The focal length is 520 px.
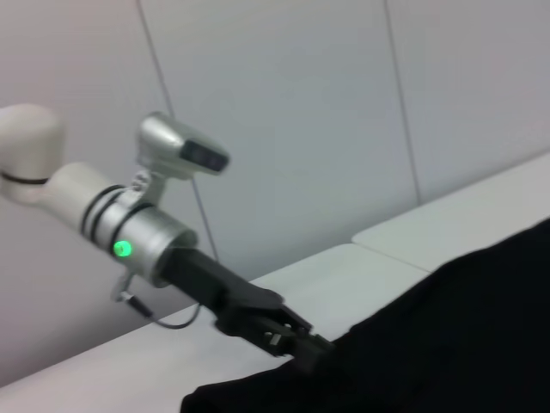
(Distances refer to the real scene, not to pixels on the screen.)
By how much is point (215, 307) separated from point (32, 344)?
47.3 centimetres

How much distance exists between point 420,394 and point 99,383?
39.9 centimetres

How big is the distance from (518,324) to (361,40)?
53.1cm

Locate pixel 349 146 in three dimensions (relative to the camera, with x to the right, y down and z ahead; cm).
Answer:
(12.0, -10.6, 90.4)

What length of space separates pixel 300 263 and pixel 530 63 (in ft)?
1.895

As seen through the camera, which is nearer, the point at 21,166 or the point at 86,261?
the point at 21,166

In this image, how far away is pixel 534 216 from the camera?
2.497ft

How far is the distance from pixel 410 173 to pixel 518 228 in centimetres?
25.7

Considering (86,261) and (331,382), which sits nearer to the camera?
(331,382)

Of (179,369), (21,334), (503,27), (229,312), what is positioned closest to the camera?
(229,312)

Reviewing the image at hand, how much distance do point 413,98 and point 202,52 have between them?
37.8 centimetres

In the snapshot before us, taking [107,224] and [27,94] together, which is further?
[27,94]

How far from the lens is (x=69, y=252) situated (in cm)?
78.4

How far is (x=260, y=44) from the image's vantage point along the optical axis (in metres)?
0.812

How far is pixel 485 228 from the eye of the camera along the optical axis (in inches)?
30.23

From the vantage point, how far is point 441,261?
27.57 inches

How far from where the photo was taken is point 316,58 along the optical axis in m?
0.846

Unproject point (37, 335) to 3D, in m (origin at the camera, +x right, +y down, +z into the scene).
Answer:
(-0.366, 0.192, 0.793)

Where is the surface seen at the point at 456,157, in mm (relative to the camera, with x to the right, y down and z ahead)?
(330, -95, 978)

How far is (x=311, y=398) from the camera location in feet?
1.603

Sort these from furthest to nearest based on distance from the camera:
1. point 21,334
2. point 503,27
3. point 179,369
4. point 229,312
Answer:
point 503,27 → point 21,334 → point 179,369 → point 229,312

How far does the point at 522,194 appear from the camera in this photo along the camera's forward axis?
85.9cm

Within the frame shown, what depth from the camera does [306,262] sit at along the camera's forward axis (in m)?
0.836
